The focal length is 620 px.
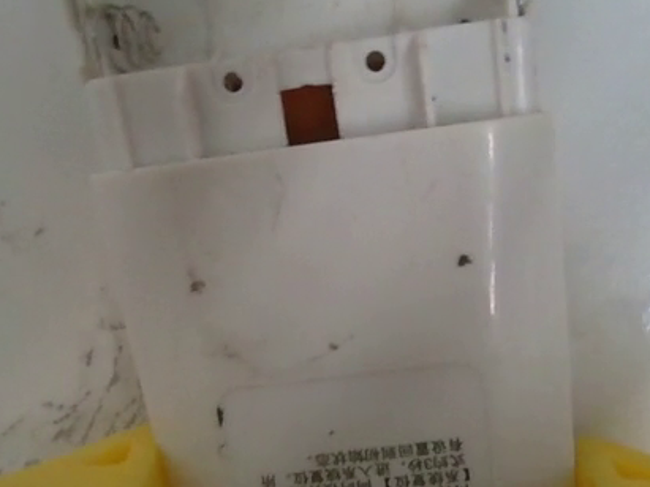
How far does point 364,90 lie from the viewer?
67 mm

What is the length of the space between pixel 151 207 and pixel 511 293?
0.041 meters

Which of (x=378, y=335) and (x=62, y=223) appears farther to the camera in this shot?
(x=62, y=223)

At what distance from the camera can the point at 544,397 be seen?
2.74 inches

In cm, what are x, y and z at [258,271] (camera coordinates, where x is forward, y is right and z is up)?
(6.9, -0.7, -0.3)

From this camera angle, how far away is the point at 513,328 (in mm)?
68

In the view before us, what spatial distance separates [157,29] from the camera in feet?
0.274

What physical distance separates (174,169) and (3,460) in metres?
0.062

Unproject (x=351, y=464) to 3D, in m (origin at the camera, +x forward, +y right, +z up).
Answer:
(0.072, 0.003, -0.026)

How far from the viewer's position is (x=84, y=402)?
9.5 cm

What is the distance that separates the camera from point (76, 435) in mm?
96

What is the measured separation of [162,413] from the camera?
75 millimetres

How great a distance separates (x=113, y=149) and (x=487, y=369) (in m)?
0.048

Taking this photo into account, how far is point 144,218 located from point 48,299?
32mm

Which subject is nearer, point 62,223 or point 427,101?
point 427,101

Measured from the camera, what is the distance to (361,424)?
0.234 feet

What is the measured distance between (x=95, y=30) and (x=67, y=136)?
0.59 inches

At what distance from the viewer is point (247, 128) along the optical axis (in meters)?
0.069

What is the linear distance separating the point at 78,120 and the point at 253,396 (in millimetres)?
45

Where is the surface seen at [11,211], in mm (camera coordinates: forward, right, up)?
(91, -44, 4)

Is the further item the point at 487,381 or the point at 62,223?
the point at 62,223
